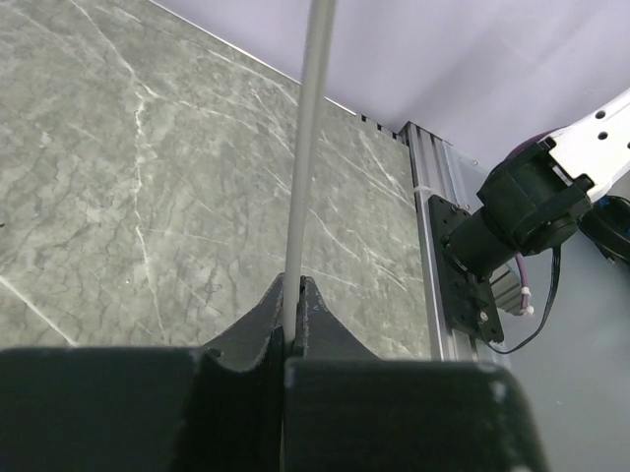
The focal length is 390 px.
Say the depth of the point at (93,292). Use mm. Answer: 236mm
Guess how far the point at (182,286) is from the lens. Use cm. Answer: 26.7cm
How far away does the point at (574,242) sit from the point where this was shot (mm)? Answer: 668mm
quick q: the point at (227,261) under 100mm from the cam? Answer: No
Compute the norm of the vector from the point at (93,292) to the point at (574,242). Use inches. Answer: 28.9in
